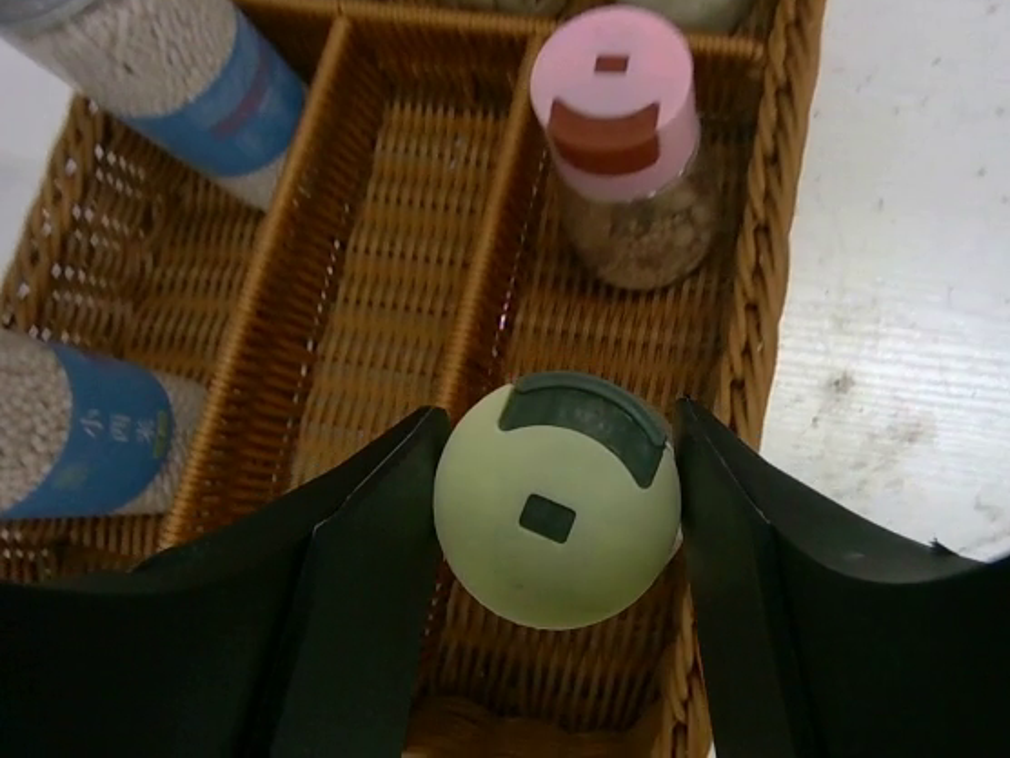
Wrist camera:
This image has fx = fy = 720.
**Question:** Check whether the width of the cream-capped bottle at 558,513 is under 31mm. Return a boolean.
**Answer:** false

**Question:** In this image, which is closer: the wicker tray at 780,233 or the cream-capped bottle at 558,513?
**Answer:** the cream-capped bottle

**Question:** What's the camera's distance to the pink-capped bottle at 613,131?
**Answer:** 196mm

